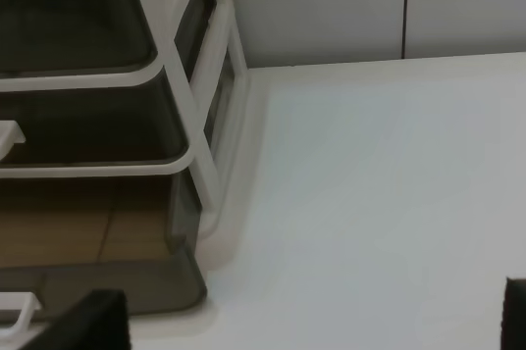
- Moving forward 0.5 meters along where it's aimed, does the hand stay short of the drawer seen at (x=89, y=274)?
- No
- How far left or right should I steer the arm to line up with the drawer seen at (x=89, y=274)?
- 0.152 meters to the left
